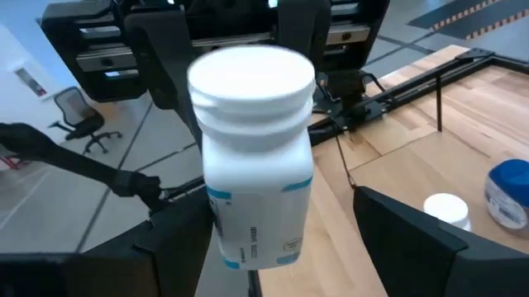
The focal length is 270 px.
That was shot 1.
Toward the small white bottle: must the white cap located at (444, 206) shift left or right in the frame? Left.
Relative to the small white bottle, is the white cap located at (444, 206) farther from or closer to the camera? Farther.
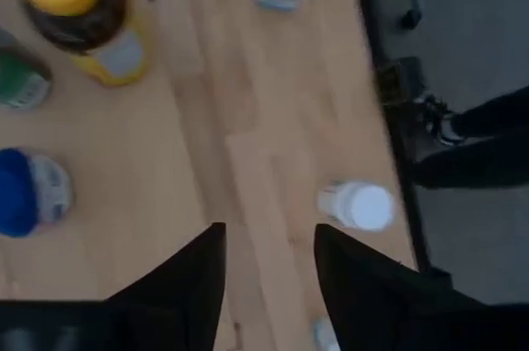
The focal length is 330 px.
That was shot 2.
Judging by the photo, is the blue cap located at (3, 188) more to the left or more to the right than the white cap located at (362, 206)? Left.
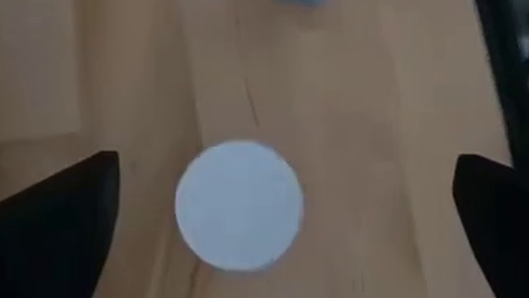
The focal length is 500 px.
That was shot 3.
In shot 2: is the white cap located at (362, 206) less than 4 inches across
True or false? True.
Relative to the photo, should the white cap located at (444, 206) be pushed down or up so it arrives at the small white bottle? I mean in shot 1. Up.
